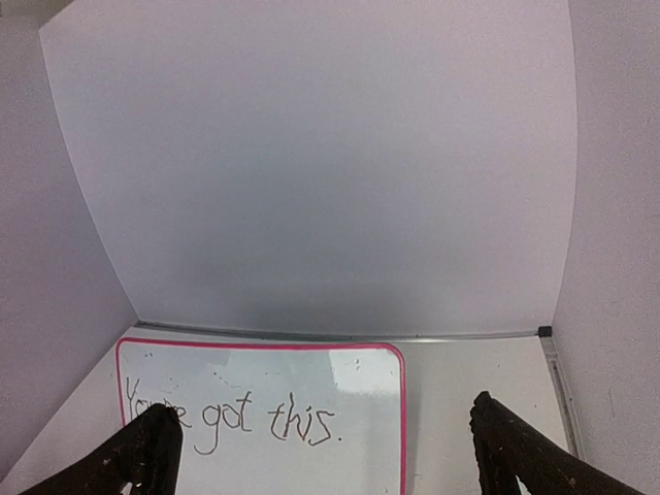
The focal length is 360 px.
distant one of the point at (305, 399), the point at (207, 136): The point at (207, 136).
estimated depth of the point at (241, 205): 71.8 cm.
est. distance the point at (211, 310) to the point at (207, 136): 47.4 cm.
the point at (241, 205) ↔ the point at (590, 306) distance: 68.3 cm.
the point at (403, 429) z-depth: 35.7 cm.
